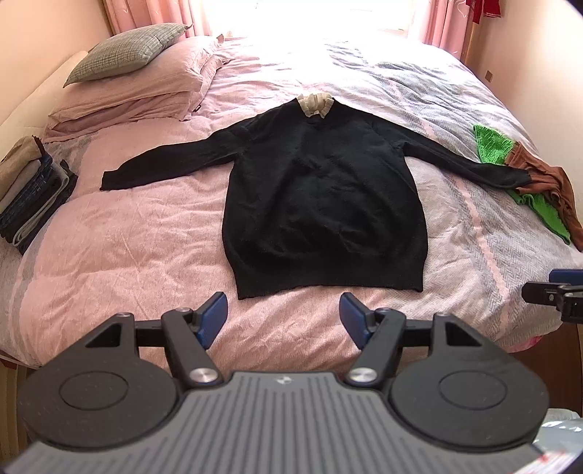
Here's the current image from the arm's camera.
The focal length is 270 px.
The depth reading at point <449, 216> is 52.3 centimetres.
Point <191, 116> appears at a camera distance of 79.2 centimetres.
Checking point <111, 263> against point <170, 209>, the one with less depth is point <111, 263>.
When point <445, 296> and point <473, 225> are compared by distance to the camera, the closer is point <445, 296>.
